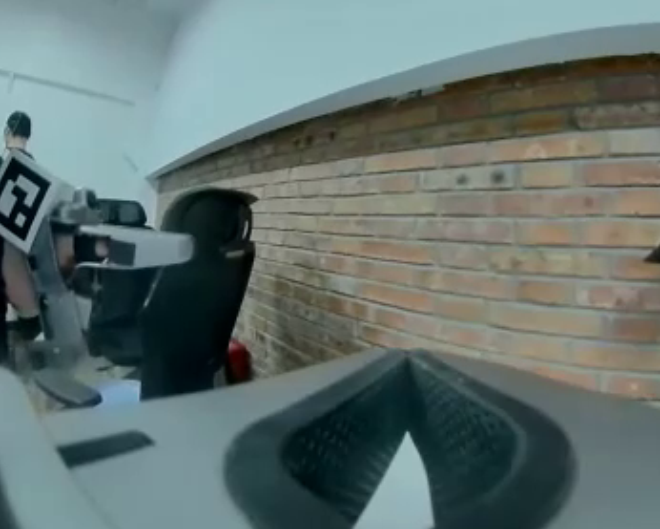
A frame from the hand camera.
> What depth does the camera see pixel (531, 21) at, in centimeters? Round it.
31 cm.
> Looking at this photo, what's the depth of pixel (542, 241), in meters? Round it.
0.47 m.
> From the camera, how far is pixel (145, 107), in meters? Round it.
2.67 m.
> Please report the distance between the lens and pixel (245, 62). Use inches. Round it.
43 in.
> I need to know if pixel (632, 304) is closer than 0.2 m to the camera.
No.
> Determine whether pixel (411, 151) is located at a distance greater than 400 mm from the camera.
Yes.
